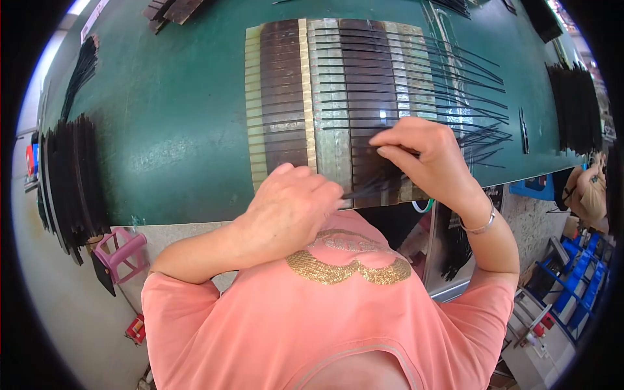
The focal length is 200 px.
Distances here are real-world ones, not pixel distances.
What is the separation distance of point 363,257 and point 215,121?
0.264 metres

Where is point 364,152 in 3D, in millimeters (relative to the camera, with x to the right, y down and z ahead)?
(60, -47, 246)

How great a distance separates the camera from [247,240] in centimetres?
18.6

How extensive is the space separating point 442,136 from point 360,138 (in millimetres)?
111

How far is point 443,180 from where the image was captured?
0.163 meters

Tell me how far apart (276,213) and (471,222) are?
21.3cm

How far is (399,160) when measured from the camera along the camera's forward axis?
195 millimetres

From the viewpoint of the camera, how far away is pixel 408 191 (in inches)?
10.20

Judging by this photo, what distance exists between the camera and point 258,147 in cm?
24.3

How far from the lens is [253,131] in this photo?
0.782ft

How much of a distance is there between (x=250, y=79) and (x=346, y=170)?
17.7cm

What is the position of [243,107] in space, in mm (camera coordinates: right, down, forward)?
(-97, -108, 235)

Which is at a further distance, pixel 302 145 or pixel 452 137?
pixel 302 145

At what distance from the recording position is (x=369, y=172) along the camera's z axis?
0.833 feet

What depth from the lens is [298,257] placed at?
0.690ft

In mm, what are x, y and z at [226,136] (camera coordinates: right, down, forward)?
(-124, -72, 246)

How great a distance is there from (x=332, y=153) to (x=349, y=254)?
0.125m

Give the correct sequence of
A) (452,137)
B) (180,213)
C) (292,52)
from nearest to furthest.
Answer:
(452,137)
(292,52)
(180,213)

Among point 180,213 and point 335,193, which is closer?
point 335,193

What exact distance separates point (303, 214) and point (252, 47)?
23.0 cm

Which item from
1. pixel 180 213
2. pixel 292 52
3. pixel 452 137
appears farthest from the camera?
pixel 180 213

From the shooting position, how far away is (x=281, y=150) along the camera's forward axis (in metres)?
0.243
